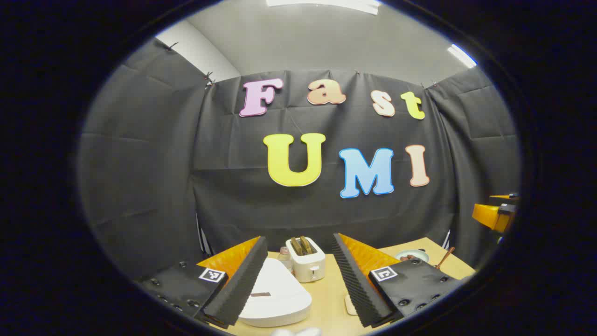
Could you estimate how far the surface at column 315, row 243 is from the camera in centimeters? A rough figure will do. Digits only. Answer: 82
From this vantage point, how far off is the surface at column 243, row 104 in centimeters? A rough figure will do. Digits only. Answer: 92
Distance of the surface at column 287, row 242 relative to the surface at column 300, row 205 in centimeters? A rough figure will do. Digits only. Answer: 27
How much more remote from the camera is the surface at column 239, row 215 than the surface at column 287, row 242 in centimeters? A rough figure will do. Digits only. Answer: 18
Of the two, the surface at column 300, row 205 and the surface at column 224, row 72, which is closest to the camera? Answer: surface at column 300, row 205
